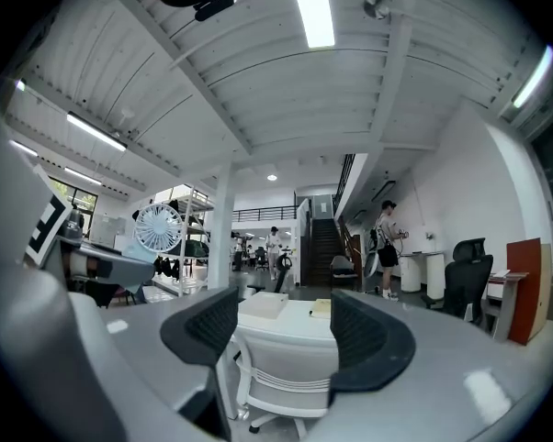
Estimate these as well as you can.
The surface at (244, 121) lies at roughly 1.68 meters from the camera.
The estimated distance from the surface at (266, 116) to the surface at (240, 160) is 0.84 meters.
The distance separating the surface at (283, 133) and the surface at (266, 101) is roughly 0.58 meters.
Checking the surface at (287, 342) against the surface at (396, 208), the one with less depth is the surface at (287, 342).
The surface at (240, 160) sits 2.18 meters from the camera.
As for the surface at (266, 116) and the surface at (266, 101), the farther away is the surface at (266, 116).
